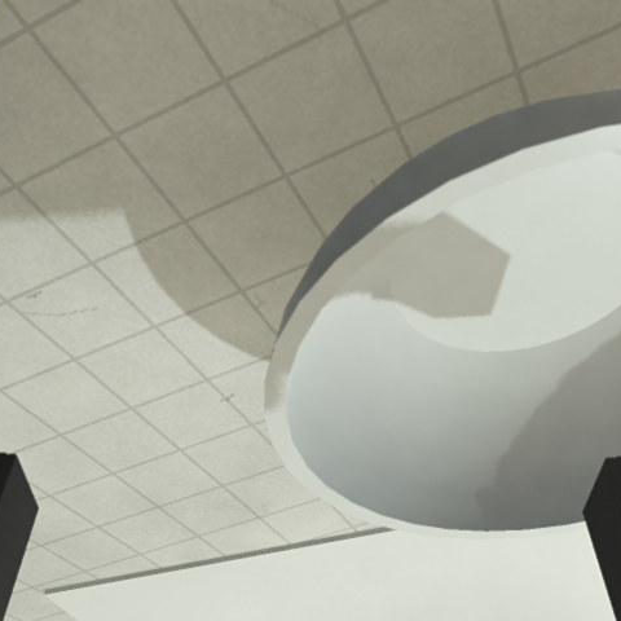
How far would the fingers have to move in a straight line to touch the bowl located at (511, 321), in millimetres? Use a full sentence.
The gap between the jaw tips and the bowl located at (511, 321) is about 48 millimeters.
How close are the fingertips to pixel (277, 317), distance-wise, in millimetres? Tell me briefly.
Straight-line range from the fingertips to pixel (277, 317): 33 millimeters.
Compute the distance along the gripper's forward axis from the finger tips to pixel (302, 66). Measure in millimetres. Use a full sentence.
Ignoring sideways offset, pixel (302, 66) is ahead of the fingertips along the gripper's axis by 28 millimeters.
